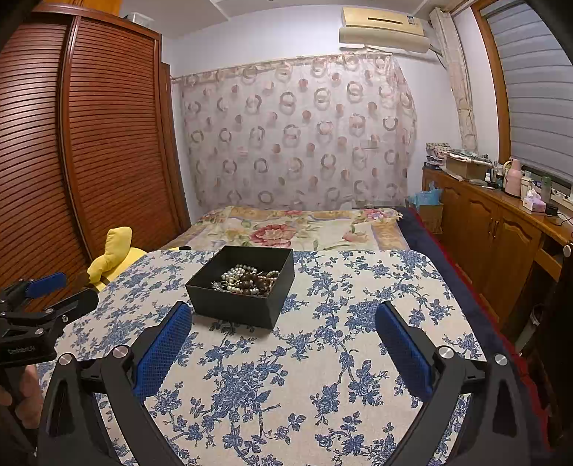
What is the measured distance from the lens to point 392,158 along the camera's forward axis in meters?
1.911

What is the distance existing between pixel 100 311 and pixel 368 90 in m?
2.322

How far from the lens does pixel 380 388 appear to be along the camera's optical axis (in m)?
0.181

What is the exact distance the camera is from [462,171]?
126.5 centimetres

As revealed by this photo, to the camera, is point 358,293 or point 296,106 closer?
point 358,293

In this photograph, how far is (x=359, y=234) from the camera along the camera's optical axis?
1169 millimetres

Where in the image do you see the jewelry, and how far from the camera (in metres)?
(247, 280), 0.352 metres

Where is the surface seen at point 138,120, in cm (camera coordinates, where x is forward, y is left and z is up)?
(95.1, 81.9, 63.7)

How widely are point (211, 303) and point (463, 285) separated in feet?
2.865

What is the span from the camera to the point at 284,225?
4.505 feet

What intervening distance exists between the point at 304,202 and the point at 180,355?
2077 millimetres

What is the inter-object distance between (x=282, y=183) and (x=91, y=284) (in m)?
1.891

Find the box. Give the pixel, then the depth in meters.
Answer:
(240, 306), 0.277 meters

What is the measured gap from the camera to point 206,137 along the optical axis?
2.074 metres

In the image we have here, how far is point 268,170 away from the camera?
215.4 centimetres

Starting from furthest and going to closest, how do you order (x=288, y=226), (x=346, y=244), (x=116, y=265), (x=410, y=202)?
(x=410, y=202)
(x=288, y=226)
(x=346, y=244)
(x=116, y=265)

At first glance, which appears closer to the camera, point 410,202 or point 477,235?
point 477,235

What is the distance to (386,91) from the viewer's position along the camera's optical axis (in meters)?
1.675

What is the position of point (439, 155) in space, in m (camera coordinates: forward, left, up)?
(1.657, -1.401, 0.721)
